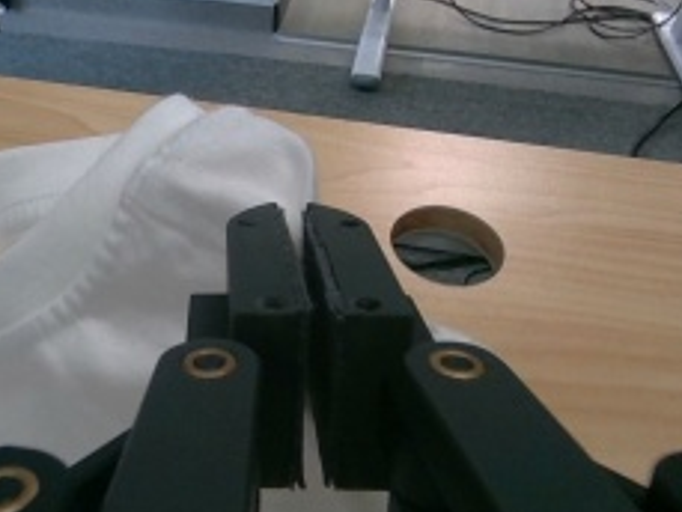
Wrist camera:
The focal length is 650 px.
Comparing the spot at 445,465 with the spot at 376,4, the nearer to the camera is the spot at 445,465.
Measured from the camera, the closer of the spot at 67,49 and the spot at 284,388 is the spot at 284,388.
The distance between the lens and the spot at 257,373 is 7.0 cm.
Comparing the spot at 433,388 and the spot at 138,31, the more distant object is the spot at 138,31.
